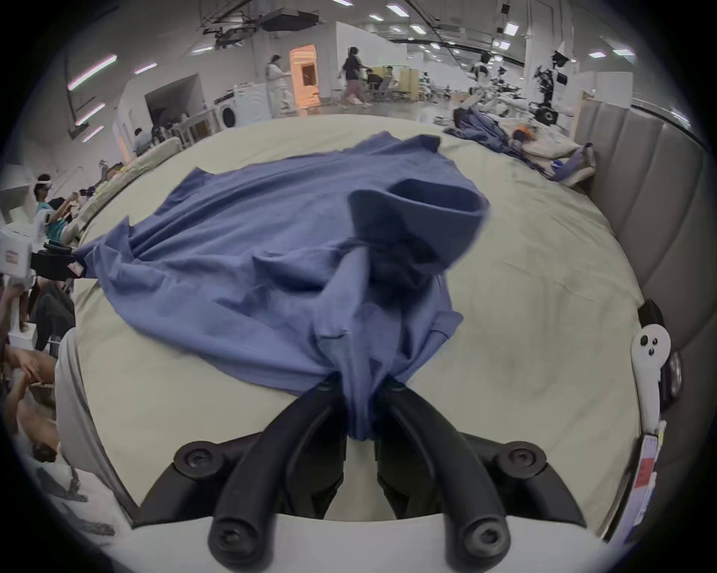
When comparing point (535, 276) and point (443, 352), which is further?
point (535, 276)

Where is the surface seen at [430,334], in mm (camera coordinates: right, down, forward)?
(48, 32, 135)

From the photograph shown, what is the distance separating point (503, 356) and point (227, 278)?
0.762 ft

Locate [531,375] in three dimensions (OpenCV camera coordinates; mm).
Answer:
(128, 66, 113)

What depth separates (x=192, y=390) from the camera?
112mm

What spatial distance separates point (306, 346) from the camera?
125mm

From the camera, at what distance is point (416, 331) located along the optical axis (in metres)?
0.131

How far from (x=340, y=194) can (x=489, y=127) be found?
0.680 meters

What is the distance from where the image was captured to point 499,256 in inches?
7.28

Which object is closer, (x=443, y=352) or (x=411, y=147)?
(x=443, y=352)

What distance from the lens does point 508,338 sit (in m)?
0.133

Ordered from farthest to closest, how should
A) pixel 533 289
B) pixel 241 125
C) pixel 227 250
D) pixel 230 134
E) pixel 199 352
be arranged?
pixel 241 125 → pixel 230 134 → pixel 227 250 → pixel 533 289 → pixel 199 352

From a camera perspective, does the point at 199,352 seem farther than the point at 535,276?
No

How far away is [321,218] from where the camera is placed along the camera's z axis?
8.47 inches

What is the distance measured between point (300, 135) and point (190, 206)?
1.356ft

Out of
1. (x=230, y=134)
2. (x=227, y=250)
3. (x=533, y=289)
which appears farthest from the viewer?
(x=230, y=134)

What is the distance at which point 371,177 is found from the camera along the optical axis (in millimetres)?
273

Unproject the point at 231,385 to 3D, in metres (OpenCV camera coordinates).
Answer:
(-0.086, 0.067, 0.118)

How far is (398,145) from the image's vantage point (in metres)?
0.337

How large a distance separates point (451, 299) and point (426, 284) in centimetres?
3.3

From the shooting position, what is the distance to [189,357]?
0.127m

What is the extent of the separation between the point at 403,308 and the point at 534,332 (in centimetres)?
11.7

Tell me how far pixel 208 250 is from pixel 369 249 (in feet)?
0.600
